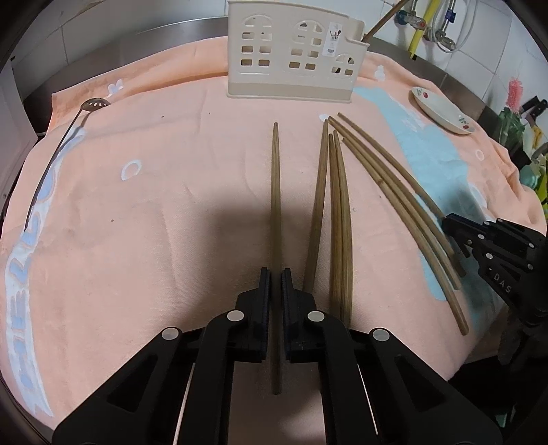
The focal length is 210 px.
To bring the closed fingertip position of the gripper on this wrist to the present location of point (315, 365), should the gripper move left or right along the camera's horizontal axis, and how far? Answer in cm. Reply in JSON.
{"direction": "right", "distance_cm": 2.4}

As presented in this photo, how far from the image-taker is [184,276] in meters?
0.12

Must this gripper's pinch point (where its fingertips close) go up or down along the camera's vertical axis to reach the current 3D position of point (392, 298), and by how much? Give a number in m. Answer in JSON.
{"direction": "down", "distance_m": 0.021}

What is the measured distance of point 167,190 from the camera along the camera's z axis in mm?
155

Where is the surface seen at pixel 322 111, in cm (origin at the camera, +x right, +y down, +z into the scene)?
(6.2, -14.8, 25.1)

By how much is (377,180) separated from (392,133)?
5.05 inches

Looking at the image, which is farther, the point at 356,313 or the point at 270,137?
the point at 270,137

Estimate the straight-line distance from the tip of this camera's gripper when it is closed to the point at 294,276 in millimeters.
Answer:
12

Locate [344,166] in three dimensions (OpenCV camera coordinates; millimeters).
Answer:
(65, -52, 189)

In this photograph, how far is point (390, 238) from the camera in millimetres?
155

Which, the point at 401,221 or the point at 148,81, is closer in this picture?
the point at 401,221

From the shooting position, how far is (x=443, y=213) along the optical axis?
0.586 ft

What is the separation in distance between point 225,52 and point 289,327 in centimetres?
38.3

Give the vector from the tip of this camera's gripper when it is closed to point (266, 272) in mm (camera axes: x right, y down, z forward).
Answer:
(-5, -5, -13)

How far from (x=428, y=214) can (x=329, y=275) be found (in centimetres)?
13.5

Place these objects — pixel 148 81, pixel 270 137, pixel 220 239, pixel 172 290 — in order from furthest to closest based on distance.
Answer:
pixel 148 81 → pixel 270 137 → pixel 220 239 → pixel 172 290

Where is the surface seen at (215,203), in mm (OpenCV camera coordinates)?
(-45, -13, 154)

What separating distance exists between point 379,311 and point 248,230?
108 millimetres

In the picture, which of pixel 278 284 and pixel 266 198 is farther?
pixel 266 198

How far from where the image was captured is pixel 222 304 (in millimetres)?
117

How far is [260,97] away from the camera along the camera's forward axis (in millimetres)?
250

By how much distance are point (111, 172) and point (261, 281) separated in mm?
184

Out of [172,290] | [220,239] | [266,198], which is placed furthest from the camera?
[266,198]

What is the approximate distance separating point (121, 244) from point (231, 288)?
0.09 meters

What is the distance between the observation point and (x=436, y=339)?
11.0cm

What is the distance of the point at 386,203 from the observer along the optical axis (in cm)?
17.4

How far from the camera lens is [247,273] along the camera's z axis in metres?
0.13
